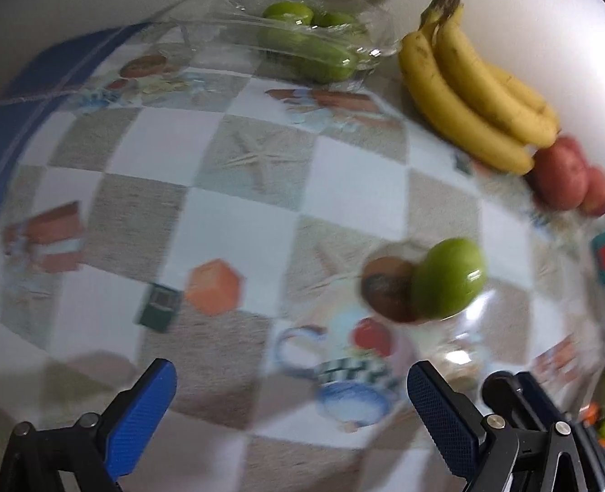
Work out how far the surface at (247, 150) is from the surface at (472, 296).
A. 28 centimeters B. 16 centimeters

B. 16 centimeters

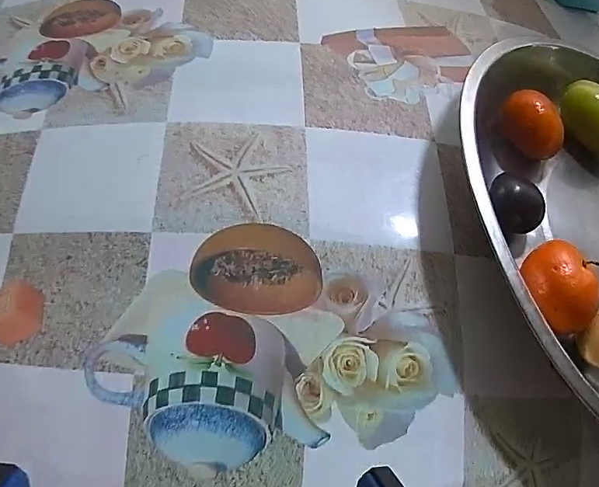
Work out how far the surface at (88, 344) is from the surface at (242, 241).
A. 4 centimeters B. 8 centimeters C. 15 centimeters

B. 8 centimeters

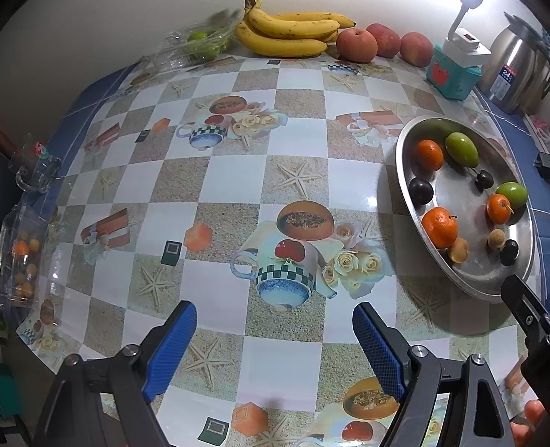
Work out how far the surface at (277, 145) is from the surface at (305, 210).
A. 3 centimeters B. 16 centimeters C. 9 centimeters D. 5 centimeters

C. 9 centimeters

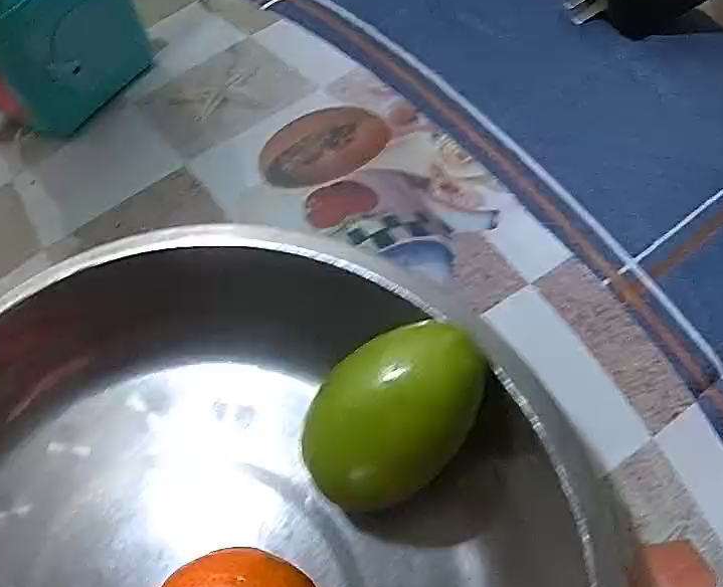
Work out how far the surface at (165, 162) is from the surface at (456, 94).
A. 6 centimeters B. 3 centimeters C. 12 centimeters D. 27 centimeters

C. 12 centimeters

